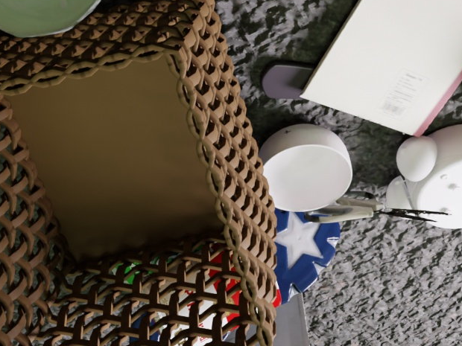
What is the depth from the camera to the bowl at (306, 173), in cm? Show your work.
Edge pixels: (262, 166), (352, 166)
Actual size across the view ≈ 9.7 cm
Size in pixels = 352 − 262 = 90 px
Focal length ≈ 680 px
Distance = focal length × actual size ÷ size in pixels = 680 × 9.7 ÷ 90 = 73.3 cm
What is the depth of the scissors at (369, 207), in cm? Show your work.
Edge pixels: (305, 215), (446, 212)
Actual size across the view ≈ 15.4 cm
Size in pixels = √((446 − 305)² + (215 − 212)²) = 141 px
Distance = focal length × actual size ÷ size in pixels = 680 × 15.4 ÷ 141 = 74.3 cm
